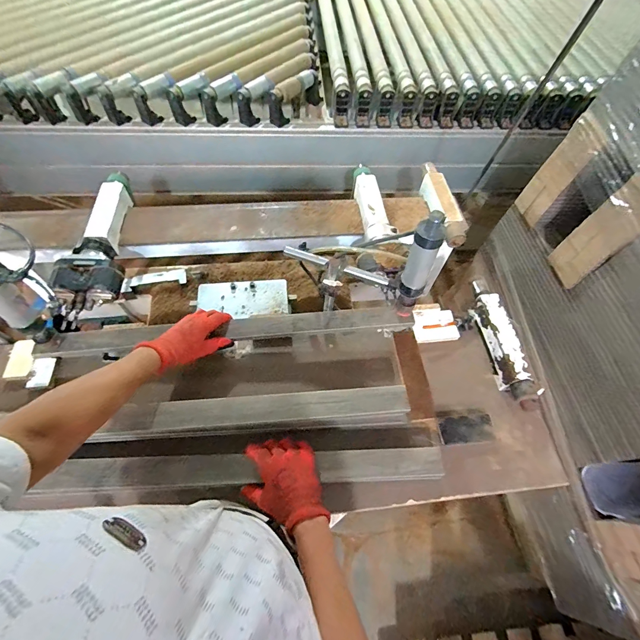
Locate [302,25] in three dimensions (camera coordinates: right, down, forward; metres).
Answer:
(-0.074, -1.239, 1.420)

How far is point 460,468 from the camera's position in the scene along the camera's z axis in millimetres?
611

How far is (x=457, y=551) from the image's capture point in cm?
127.7

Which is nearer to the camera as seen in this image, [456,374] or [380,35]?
[456,374]

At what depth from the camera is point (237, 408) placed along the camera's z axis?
0.58m

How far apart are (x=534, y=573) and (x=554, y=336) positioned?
791 mm

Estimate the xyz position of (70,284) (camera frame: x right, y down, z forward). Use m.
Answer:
(-0.550, -0.078, 0.745)

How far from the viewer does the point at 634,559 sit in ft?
2.74

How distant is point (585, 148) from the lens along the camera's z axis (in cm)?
92.3

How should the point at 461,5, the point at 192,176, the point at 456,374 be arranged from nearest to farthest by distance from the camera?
the point at 456,374 → the point at 192,176 → the point at 461,5

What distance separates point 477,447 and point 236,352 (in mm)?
508

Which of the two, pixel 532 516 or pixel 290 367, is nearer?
pixel 290 367

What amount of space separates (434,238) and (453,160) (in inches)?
44.50

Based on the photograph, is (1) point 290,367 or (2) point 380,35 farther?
(2) point 380,35

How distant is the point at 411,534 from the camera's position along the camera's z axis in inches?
50.65

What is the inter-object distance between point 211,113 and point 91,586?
132.4cm

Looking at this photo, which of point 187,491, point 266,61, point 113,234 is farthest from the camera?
point 266,61

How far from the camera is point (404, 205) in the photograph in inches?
39.95

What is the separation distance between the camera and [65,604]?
17.3 cm

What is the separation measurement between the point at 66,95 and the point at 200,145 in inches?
16.24

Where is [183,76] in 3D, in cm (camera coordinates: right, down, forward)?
(-46.0, -82.4, 114.0)

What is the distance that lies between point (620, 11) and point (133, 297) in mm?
2188

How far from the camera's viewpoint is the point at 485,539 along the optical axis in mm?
1308
